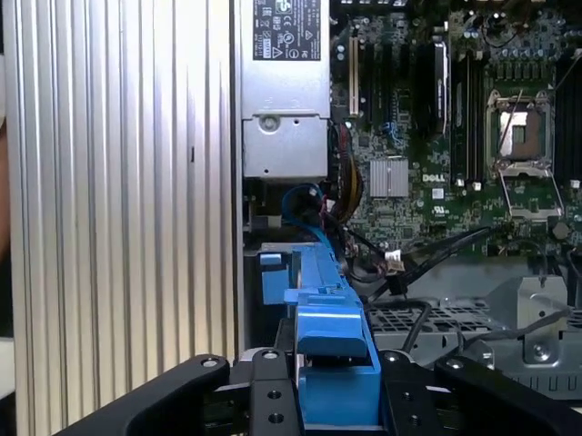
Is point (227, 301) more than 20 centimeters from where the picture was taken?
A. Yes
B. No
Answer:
A.
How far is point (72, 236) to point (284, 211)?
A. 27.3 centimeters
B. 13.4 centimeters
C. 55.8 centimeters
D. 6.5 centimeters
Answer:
A.
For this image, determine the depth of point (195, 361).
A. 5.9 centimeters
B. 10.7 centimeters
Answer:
B.
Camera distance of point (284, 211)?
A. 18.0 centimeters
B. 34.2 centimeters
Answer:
B.
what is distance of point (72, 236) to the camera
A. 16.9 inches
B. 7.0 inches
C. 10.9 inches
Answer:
A.
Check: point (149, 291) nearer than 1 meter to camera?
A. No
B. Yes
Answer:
B.
